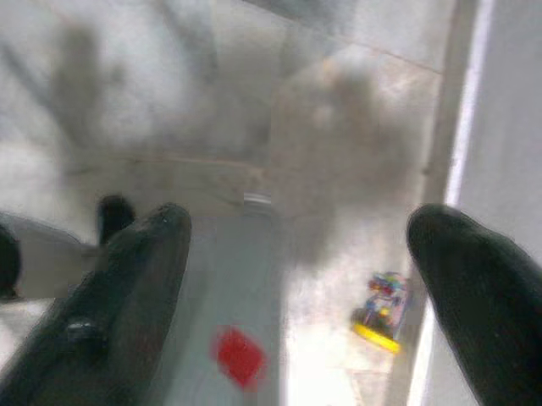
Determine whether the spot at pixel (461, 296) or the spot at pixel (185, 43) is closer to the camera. The spot at pixel (461, 296)
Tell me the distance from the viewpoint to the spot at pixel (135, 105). 62.7 centimeters
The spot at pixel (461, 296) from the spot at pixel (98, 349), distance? 7.4 centimeters
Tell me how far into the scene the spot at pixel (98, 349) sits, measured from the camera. 5.7 centimeters
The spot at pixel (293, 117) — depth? 63.1 centimeters
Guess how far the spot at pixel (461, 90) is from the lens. 55.8 centimeters
